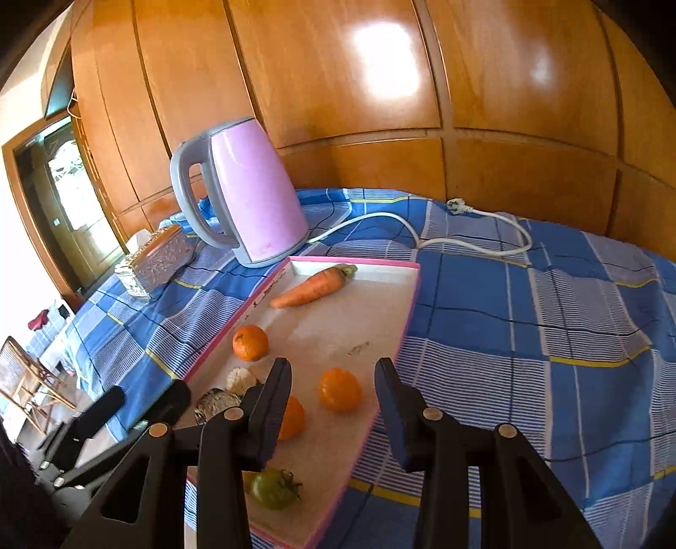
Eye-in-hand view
farther item, the surface at (190, 312) vs the surface at (510, 384) = the surface at (190, 312)
the surface at (370, 152) distance from lens = 451 mm
depth at the surface at (495, 370) = 204 mm
closer to camera (the surface at (336, 399) vs the surface at (305, 112)) = the surface at (336, 399)
distance from the surface at (370, 152) to the surface at (336, 399) = 451 mm
the surface at (411, 207) camera depth = 452 mm
